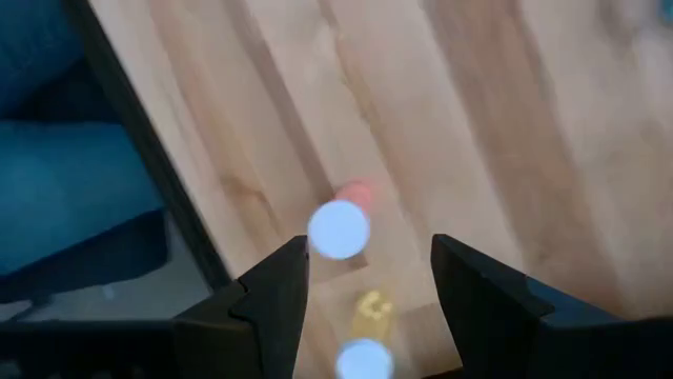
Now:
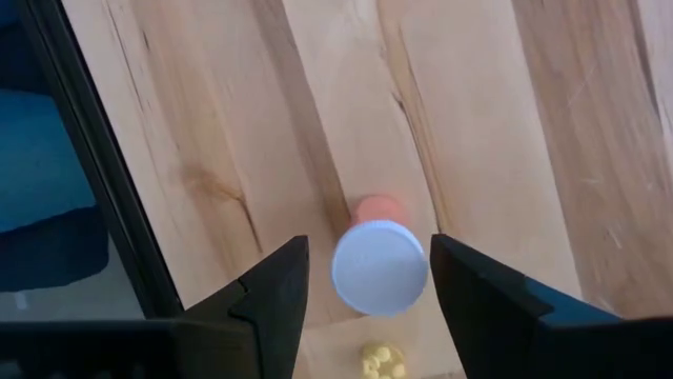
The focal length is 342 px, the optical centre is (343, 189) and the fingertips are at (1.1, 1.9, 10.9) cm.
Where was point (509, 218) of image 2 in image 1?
[451, 189]
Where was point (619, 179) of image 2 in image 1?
[532, 154]
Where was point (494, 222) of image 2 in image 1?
[440, 193]
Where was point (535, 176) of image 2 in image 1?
[466, 157]
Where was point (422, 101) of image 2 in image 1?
[377, 112]
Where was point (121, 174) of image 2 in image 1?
[178, 182]
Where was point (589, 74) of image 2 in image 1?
[498, 78]
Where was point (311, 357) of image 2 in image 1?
[323, 304]
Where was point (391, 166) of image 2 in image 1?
[361, 161]
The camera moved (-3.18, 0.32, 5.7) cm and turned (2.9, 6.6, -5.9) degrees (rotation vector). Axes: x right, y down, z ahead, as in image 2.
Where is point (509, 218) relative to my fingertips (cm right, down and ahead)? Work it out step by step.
Match in image 1: (451, 189)
Lens distortion: small
With the camera's turn undone = (451, 189) rotated by (-2.9, -6.6, 5.9) degrees = (408, 215)
Shift in x = 408 − 509 = -101 px
Pixels from centre = 408 − 343 = 65 px
Depth = (focal length × move right − pixels from centre × move ahead) ÷ shift = (342 × (-3.18) − 65 × 5.7) ÷ (-101) = (-1087.56 − 370.5) ÷ (-101) = -1458.06 ÷ (-101) = 14.4 cm
Right of the camera = (x − centre x) × depth ÷ focal length = (509 − 343) × 14.4 ÷ 342 = 7.0 cm
Down from the camera = (y − centre y) × depth ÷ focal length = (218 − 189) × 14.4 ÷ 342 = 1.2 cm
Offset = (right, down, depth) − fingertips = (7.0, 1.2, 14.4) − (1.1, 1.9, 10.9) = (5.9, -0.7, 3.5) cm
Would closing now pinch that exact spot? no
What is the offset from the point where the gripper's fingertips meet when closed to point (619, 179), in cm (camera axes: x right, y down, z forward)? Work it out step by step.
Match in image 1: (532, 154)
Lens distortion: small
With the camera's turn undone = (532, 154) rotated by (-2.9, -6.6, 5.9) degrees = (485, 189)
Shift in x = 485 − 619 = -134 px
Pixels from centre = 485 − 343 = 142 px
Depth = (focal length × move right − pixels from centre × move ahead) ÷ shift = (342 × (-3.18) − 142 × 5.7) ÷ (-134) = (-1087.56 − 809.4) ÷ (-134) = -1896.96 ÷ (-134) = 14.2 cm
Right of the camera = (x − centre x) × depth ÷ focal length = (619 − 343) × 14.2 ÷ 342 = 11.5 cm
Down from the camera = (y − centre y) × depth ÷ focal length = (179 − 189) × 14.2 ÷ 342 = -0.4 cm
Offset = (right, down, depth) − fingertips = (11.5, -0.4, 14.2) − (1.1, 1.9, 10.9) = (10.4, -2.3, 3.3) cm
Would closing now pinch that exact spot? no
